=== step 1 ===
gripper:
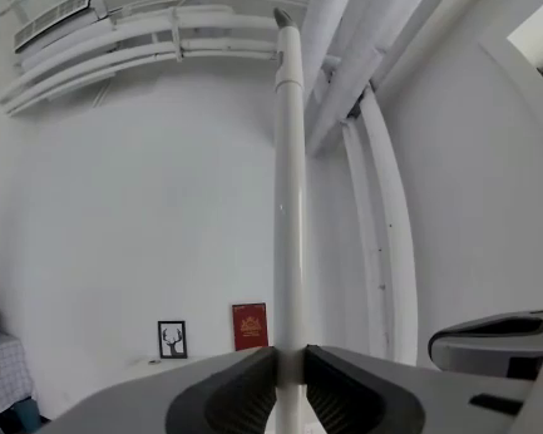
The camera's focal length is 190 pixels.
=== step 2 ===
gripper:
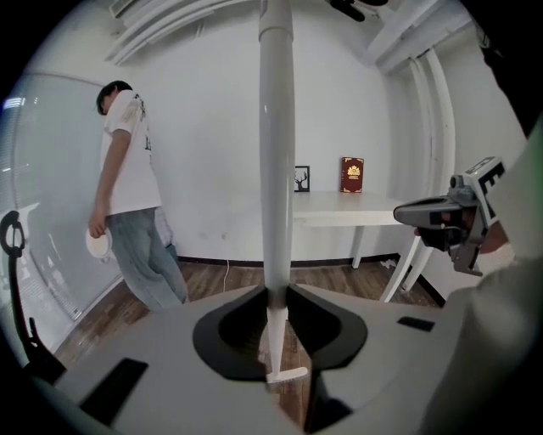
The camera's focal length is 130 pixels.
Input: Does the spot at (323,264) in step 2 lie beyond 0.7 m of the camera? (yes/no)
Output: Yes
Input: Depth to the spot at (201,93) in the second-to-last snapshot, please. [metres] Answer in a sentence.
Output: From the lens, the spot at (201,93) in the second-to-last snapshot is about 1.366 m away.
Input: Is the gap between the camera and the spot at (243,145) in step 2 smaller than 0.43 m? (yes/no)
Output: No
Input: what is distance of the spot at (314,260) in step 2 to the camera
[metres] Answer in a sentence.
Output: The spot at (314,260) in step 2 has a depth from the camera of 1.193 m.
